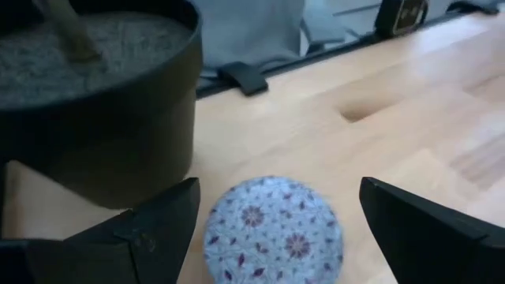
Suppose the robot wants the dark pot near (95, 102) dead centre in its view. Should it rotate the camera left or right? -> left
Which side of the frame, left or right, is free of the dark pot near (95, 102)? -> right
